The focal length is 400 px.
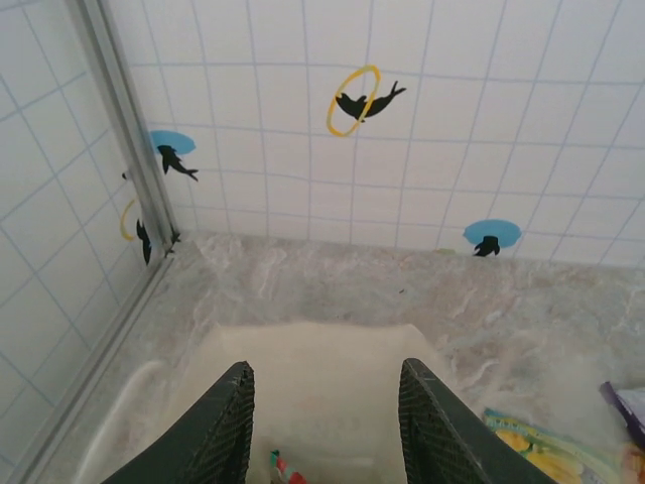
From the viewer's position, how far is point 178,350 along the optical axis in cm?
52.1

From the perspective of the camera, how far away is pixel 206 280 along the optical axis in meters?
0.616

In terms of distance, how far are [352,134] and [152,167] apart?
325 millimetres

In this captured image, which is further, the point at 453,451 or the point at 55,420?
the point at 55,420

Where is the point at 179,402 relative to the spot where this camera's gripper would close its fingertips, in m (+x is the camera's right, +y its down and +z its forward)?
(-0.079, 0.054, 0.119)

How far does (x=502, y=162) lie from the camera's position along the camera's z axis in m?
0.567

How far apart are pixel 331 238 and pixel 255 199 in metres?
0.148

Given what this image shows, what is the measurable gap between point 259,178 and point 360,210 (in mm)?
172

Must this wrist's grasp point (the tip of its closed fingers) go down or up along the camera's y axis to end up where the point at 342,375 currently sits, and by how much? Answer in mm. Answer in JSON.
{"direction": "down", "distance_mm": 48}

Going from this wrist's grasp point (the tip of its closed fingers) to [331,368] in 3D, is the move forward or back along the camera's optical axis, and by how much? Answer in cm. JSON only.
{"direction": "forward", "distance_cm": 14.7}

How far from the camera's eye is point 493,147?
55.5cm

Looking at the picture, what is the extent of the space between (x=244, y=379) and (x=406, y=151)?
53.6 cm

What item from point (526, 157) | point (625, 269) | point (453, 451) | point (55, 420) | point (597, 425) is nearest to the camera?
point (453, 451)

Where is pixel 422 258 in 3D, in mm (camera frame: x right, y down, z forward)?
(166, 24, 648)

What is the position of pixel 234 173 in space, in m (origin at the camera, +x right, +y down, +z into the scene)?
(-0.141, -0.114, 0.641)

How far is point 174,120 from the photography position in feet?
1.939

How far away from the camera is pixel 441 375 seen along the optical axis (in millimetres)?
489

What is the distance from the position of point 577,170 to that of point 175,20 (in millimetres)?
584

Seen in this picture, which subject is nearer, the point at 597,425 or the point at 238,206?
the point at 597,425

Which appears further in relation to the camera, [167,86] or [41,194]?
[167,86]

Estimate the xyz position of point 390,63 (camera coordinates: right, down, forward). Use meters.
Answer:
(0.088, -0.230, 0.500)

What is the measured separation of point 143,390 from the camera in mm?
478

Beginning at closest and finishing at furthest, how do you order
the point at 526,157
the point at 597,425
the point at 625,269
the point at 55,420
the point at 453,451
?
the point at 453,451 < the point at 597,425 < the point at 55,420 < the point at 526,157 < the point at 625,269

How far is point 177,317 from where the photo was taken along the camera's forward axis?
0.563 meters

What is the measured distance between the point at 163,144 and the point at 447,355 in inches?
20.59

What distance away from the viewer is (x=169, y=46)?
1.707 feet

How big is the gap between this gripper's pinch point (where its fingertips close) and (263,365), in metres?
0.160
